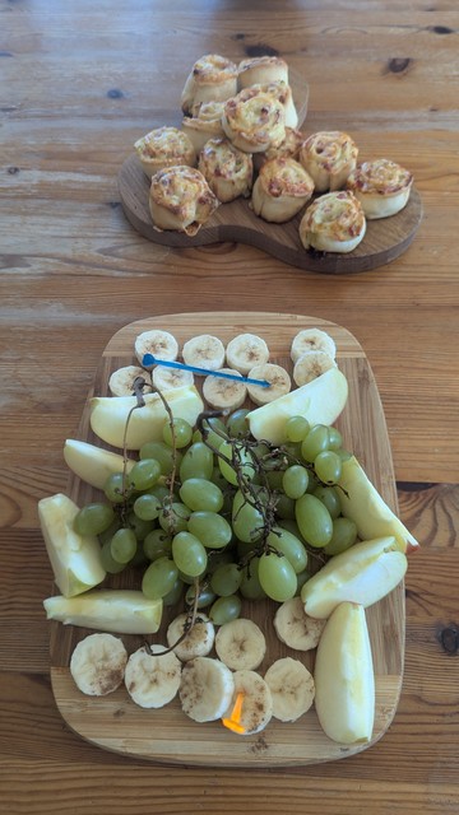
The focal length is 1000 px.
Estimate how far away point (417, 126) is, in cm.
83.2
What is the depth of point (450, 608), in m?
0.597
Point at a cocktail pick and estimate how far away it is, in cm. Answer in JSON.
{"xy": [200, 371], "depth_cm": 63.4}
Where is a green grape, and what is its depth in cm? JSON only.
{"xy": [314, 521], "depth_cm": 54.8}
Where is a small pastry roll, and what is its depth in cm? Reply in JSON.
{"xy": [181, 200], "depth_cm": 71.6}
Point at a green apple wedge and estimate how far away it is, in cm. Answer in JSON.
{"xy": [346, 676], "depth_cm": 52.3}
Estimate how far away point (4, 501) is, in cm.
64.3
